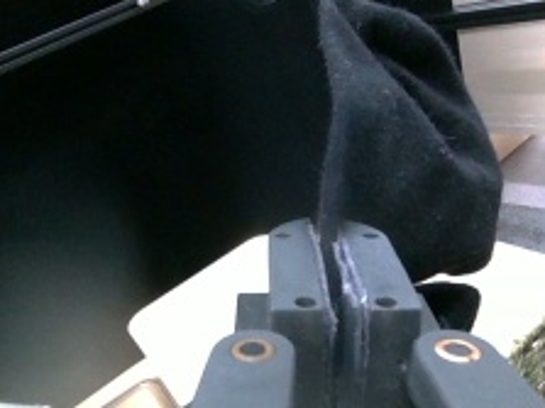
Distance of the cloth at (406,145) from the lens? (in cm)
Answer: 11.5 cm.
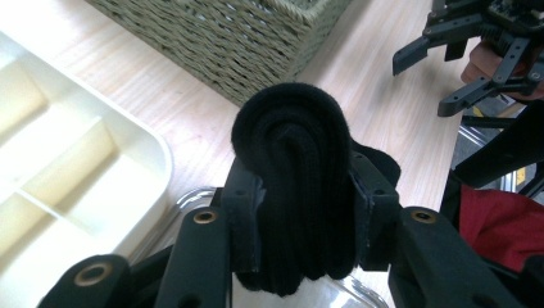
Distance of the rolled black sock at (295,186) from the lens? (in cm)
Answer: 8.1 cm.
